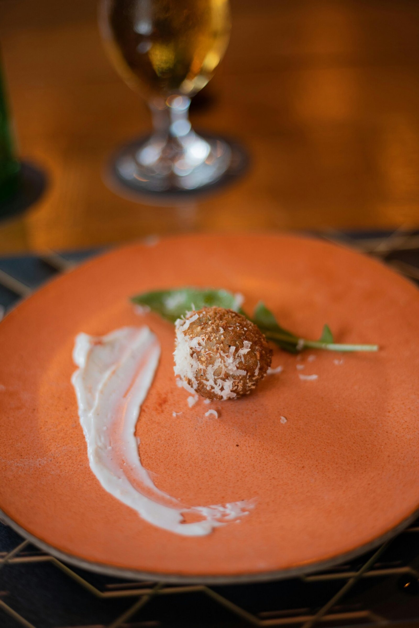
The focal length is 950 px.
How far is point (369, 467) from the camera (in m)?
0.467
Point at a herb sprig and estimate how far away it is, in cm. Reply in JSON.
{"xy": [231, 301], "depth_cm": 57.0}
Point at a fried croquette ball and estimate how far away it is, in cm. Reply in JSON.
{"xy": [220, 353], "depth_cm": 49.9}
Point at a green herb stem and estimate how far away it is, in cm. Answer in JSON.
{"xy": [317, 343], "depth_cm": 53.9}
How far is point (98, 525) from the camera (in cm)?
44.2
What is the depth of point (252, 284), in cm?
60.8
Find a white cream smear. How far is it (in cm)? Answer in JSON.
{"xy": [117, 422], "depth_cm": 50.1}
